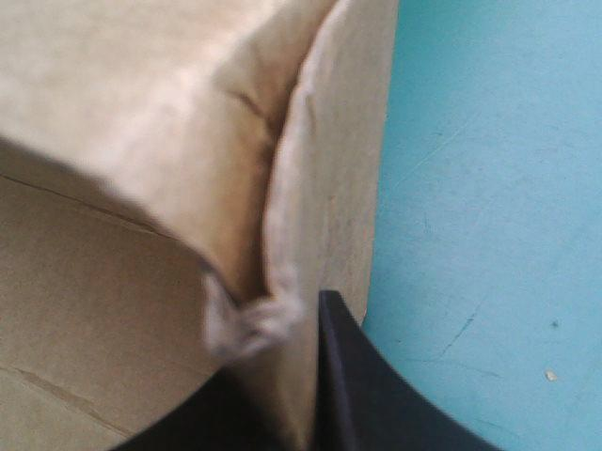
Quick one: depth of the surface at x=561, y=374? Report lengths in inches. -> 8.4
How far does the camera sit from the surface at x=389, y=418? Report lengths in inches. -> 2.6
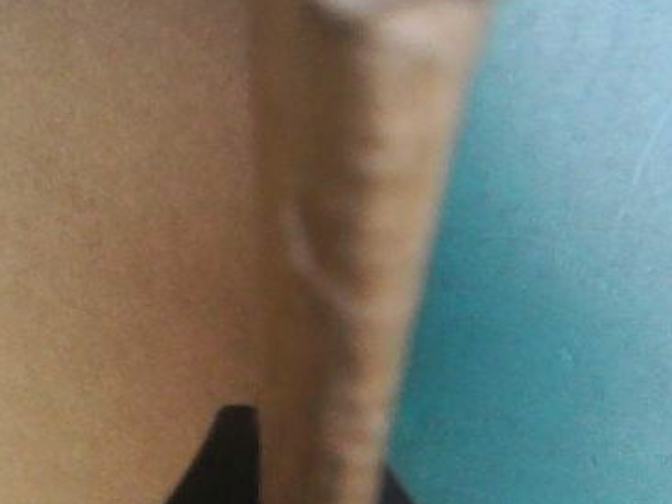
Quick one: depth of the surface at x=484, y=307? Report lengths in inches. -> 7.7
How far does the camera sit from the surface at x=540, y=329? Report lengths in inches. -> 7.7
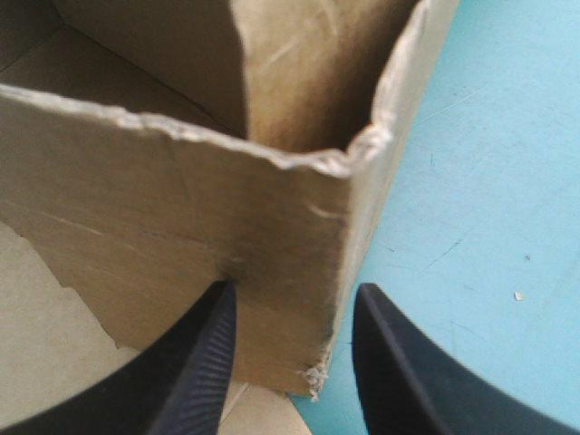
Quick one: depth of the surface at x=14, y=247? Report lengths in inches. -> 10.2
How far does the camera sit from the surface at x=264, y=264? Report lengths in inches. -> 4.2
